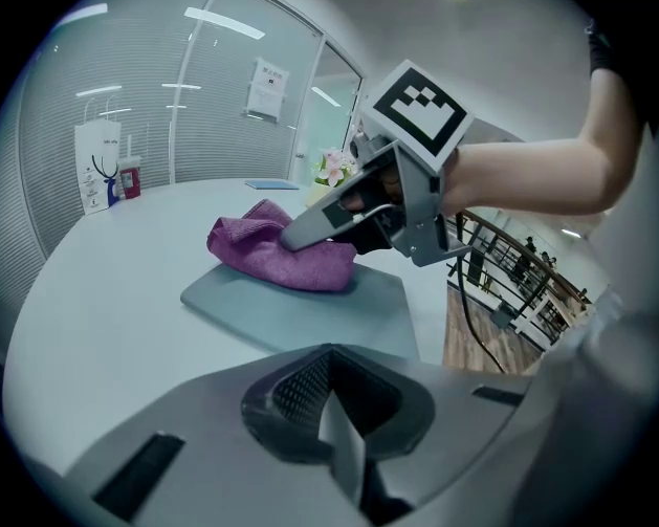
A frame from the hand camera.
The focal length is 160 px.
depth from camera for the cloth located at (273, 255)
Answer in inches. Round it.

around 6 in

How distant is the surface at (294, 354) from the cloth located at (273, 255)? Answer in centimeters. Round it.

around 10 cm

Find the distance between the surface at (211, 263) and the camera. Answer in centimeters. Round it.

around 17 cm

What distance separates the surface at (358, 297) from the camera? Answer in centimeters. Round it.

around 17 cm

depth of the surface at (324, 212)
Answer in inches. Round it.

around 5 in

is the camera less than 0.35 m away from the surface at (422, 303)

yes

